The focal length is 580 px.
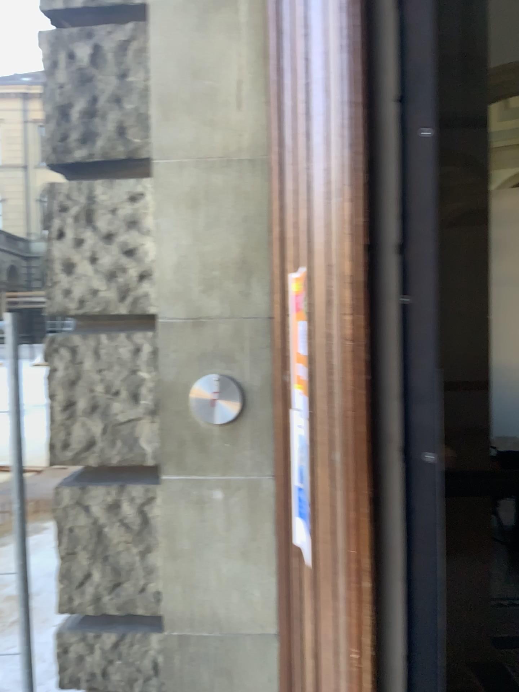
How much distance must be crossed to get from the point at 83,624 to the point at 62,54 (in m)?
1.94

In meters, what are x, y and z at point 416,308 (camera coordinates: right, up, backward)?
(0.14, 0.03, -0.52)

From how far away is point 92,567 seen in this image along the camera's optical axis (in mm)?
1959

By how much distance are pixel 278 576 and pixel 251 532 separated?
704mm

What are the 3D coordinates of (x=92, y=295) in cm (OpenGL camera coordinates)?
(-56, 15, -195)

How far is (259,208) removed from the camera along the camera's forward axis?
184 cm

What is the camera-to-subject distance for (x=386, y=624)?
555 mm

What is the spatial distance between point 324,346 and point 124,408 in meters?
1.38

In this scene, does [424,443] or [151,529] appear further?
[151,529]

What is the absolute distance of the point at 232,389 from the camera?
184 cm

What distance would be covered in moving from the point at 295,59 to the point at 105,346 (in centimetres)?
116

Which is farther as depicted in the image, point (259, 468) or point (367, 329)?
point (259, 468)

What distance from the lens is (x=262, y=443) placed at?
6.03ft

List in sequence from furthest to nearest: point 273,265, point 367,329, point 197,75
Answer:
1. point 197,75
2. point 273,265
3. point 367,329

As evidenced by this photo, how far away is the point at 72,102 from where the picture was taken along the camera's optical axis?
1948 mm

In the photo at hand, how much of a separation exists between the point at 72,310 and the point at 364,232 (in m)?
1.62

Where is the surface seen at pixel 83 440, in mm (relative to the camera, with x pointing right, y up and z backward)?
(-590, -345, -1957)

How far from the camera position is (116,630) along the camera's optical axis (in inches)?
77.3

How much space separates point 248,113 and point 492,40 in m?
1.27

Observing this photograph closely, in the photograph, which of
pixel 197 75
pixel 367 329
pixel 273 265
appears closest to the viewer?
pixel 367 329

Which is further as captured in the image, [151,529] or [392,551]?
[151,529]

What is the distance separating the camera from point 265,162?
172 centimetres

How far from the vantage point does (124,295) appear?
1932 millimetres
